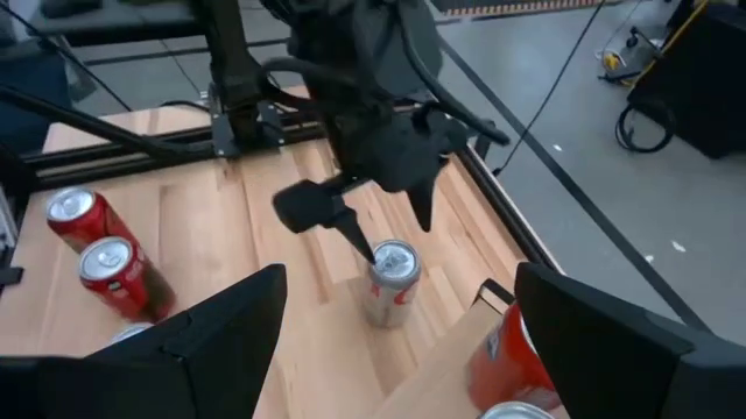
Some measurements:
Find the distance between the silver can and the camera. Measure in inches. ~16.1 in
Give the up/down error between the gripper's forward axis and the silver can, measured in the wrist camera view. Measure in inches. 6.2 in down
